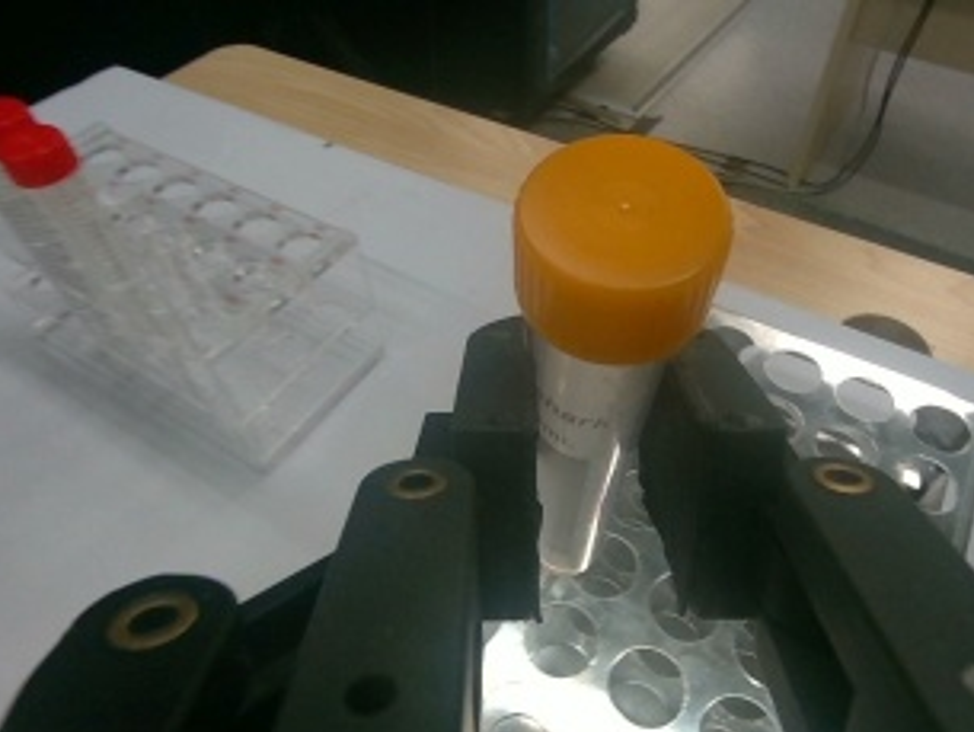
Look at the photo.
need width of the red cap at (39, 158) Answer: roughly 0.8 inches
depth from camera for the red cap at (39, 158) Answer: roughly 8.4 inches
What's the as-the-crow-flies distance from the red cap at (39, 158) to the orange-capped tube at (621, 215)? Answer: roughly 9.2 inches
